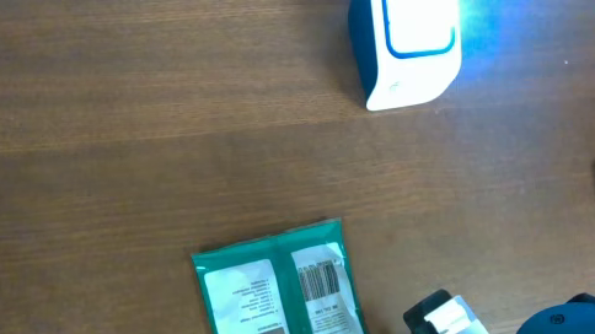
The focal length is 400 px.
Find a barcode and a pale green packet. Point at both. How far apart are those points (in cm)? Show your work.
Barcode: pixel (317, 275), depth ≈ 37.1 cm
Pale green packet: pixel (288, 326), depth ≈ 35.5 cm
Gap in the image plane ≈ 5.1 cm
Depth gap = 37.1 - 35.5 = 1.6 cm
Straight-line distance = sqrt(gap in the image plane^2 + depth gap^2) = sqrt(5.1^2 + 1.6^2) = 5.3 cm
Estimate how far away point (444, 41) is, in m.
0.376
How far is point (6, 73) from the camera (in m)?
0.353
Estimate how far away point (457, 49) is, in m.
0.382
